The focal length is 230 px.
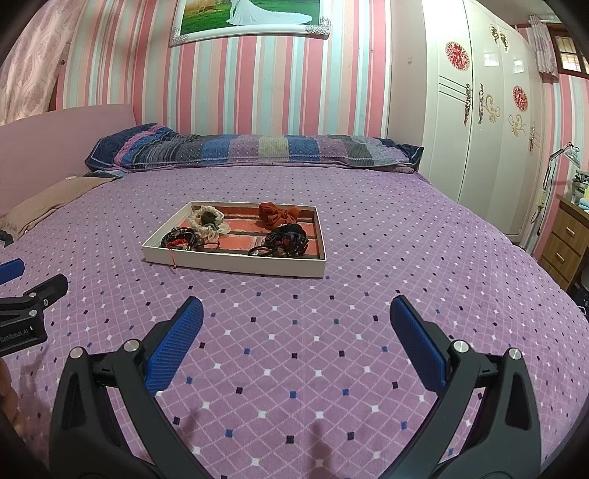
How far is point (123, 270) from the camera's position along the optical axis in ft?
1.077

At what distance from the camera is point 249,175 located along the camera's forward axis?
98.3 centimetres

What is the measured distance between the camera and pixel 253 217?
1.855 ft

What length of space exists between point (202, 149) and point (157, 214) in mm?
736

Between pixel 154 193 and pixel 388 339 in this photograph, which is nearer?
pixel 388 339

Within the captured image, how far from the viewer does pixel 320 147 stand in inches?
47.23

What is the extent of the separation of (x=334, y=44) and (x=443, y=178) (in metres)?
1.338

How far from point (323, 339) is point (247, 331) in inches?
3.61

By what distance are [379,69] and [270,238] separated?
1.849 m

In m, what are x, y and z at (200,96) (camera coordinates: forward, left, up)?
(1.525, 0.777, 1.149)

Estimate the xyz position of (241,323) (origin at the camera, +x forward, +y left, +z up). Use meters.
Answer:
(0.266, 0.066, -0.112)

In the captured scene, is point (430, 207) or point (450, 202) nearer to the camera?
point (430, 207)

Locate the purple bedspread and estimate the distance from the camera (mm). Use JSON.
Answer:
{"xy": [368, 294], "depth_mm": 319}

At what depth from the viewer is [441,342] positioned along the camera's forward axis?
63mm

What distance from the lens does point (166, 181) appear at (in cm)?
89.6

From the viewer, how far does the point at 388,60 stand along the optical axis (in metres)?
1.369

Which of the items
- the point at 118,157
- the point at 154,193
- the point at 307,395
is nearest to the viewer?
the point at 307,395

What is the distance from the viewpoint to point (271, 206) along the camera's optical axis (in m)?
0.508
